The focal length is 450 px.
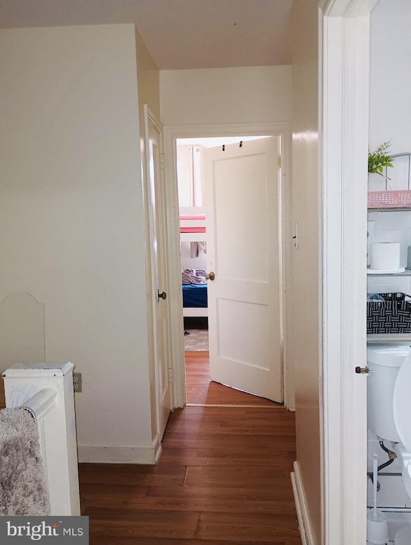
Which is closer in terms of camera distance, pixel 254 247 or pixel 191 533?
pixel 191 533

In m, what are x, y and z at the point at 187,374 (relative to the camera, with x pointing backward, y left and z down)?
(-4.14, 0.17, 0.95)

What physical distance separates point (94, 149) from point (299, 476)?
80.1 inches

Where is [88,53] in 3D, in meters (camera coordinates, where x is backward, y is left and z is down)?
(-2.41, 0.63, -1.19)

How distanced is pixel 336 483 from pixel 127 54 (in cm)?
226

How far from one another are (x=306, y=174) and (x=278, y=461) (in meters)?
1.70

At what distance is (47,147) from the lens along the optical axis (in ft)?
8.15

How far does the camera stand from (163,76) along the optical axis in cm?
314

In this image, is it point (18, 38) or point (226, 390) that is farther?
point (226, 390)

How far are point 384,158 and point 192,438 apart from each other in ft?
6.75

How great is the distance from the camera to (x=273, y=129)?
3.16 m

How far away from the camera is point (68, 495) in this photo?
1201 millimetres

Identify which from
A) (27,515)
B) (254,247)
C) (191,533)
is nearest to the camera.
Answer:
(27,515)

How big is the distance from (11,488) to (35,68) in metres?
2.23

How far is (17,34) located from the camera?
2.41 metres

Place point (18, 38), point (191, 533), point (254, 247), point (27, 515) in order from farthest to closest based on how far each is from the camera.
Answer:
point (254, 247) > point (18, 38) > point (191, 533) > point (27, 515)

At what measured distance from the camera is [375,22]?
1860 millimetres

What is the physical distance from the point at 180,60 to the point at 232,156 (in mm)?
882

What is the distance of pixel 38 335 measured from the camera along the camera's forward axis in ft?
8.53

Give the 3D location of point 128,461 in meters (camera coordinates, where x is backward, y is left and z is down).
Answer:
(-2.62, 0.46, 1.11)

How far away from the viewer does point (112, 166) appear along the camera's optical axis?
2.48m

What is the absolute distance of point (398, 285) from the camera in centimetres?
197

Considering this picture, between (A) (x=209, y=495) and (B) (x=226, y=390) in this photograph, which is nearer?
(A) (x=209, y=495)
